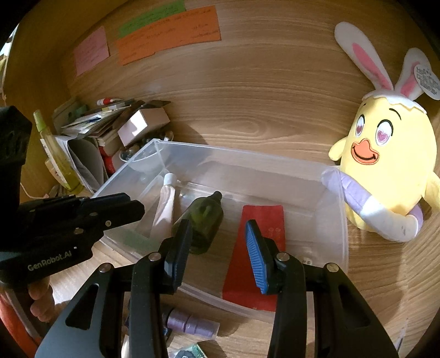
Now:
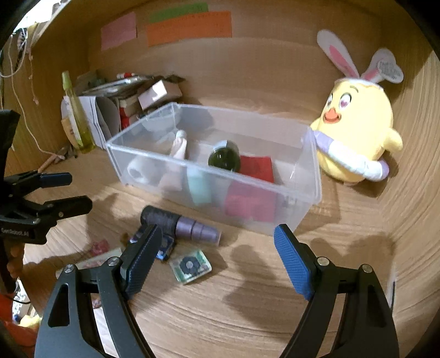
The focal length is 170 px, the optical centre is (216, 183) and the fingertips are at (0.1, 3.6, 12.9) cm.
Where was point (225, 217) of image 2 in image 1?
[224, 303]
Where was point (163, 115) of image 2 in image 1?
[147, 155]
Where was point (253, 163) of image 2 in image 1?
[260, 215]
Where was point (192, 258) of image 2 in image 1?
[187, 352]
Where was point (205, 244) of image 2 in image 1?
[200, 339]
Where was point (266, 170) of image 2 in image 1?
[276, 224]
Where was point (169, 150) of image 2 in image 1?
[158, 202]
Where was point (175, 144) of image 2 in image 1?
[162, 196]
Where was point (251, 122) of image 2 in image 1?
[256, 161]
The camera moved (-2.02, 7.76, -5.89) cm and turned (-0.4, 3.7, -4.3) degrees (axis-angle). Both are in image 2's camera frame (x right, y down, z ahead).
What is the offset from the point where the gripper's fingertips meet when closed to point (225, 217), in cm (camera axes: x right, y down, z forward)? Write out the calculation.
Same point in image 1: (224, 303)
Lens distortion: too large to triangulate
Estimated depth ≈ 19.2 cm
Right of the camera = (x - centre x) · depth / focal length = (225 - 216) · 19.2 / 170 = 1.0 cm
Down from the camera = (y - centre y) · depth / focal length = (217 - 183) · 19.2 / 170 = 3.8 cm
Offset = (right, down, depth) - fingertips = (1.0, 3.8, 19.2) - (0.1, 3.6, 12.9) = (0.9, 0.2, 6.3) cm
Is that point where the fingertips would close? no
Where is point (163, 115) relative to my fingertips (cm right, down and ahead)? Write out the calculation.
Same point in image 1: (147, 155)
Lens distortion: too large to triangulate
Estimated depth ≈ 28.1 cm
Right of the camera ≈ -9.6 cm
Down from the camera ≈ -12.4 cm
Offset = (right, down, depth) - fingertips = (-9.6, -12.4, 28.1) - (0.1, 3.6, 12.9) = (-9.7, -16.0, 15.2) cm
Is that point where the fingertips would close? no
